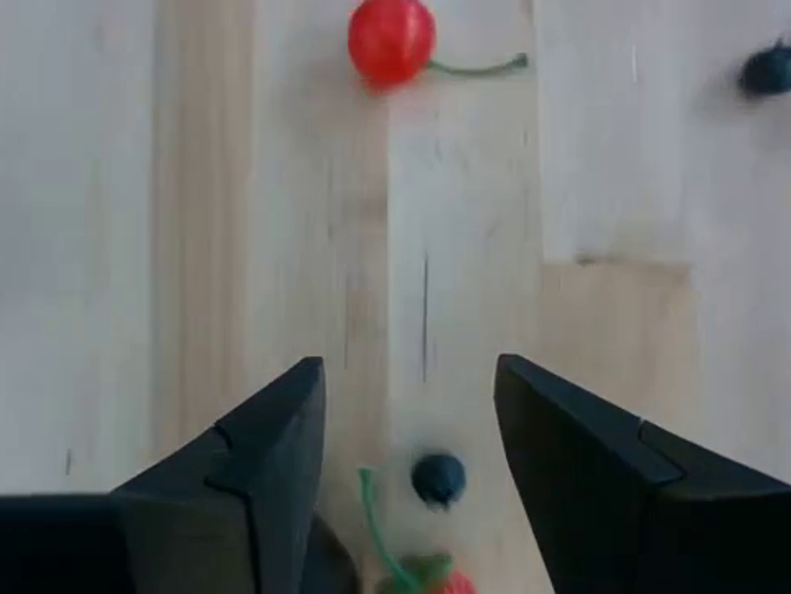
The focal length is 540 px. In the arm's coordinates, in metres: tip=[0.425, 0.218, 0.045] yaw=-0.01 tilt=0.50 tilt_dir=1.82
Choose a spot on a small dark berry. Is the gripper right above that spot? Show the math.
Small dark berry: at (439, 479)
Going straight down, the gripper lands at: (430, 380)
Gap right in the picture ≈ 0.002 m
Gap up in the picture ≈ -0.027 m
Picture right, in the arm's axes = (cos(yaw), sin(yaw)) = (cos(-0.01), sin(-0.01)) = (1.000, -0.010)
Picture up, in the arm's axes = (-sin(yaw), cos(yaw)) = (0.010, 1.000)
Move = gap right · picture right + gap up · picture up = 0.002 · (1.000, -0.010) + (-0.027) · (0.010, 1.000) = (0.002, -0.027) m
New position = tip + move = (0.425, 0.218) + (0.002, -0.027) = (0.427, 0.191) m
Distance to move = √(0.002² + (-0.027)²) = 0.027 m
Lined up (within 0.02 m)? 0.027 ≥ 0.02, so no
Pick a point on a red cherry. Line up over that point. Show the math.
Red cherry: at (391, 38)
Going straight down, the gripper lands at: (430, 380)
Gap right in the picture ≈ -0.010 m
Gap up in the picture ≈ 0.095 m
Picture right, in the arm's axes = (cos(yaw), sin(yaw)) = (cos(-0.01), sin(-0.01)) = (1.000, -0.010)
Picture up, in the arm's axes = (-sin(yaw), cos(yaw)) = (0.010, 1.000)
Move = gap right · picture right + gap up · picture up = -0.010 · (1.000, -0.010) + 0.095 · (0.010, 1.000) = (-0.009, 0.095) m
New position = tip + move = (0.425, 0.218) + (-0.009, 0.095) = (0.416, 0.313) m
Distance to move = √((-0.009)² + 0.095²) = 0.095 m
Lined up to begin with (within 0.02 m)? 0.095 ≥ 0.02, so no
